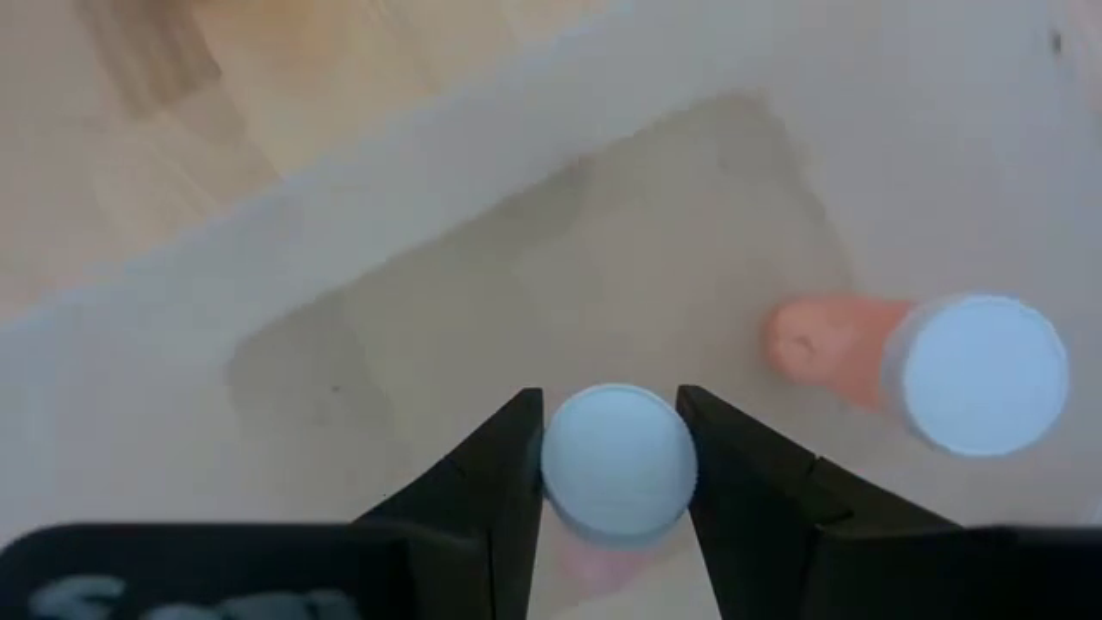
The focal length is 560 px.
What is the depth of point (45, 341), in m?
0.152
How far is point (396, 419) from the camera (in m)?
0.154
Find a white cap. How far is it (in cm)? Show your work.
Pixel: (973, 371)
Edges: (882, 375), (1066, 375)
Size in the image = 1066 − 882 = 184 px
Actual size ≈ 2.9 cm
Depth = focal length × actual size ÷ size in the image = 560 × 2.9 ÷ 184 = 8.8 cm
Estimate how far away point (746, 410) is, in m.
0.155
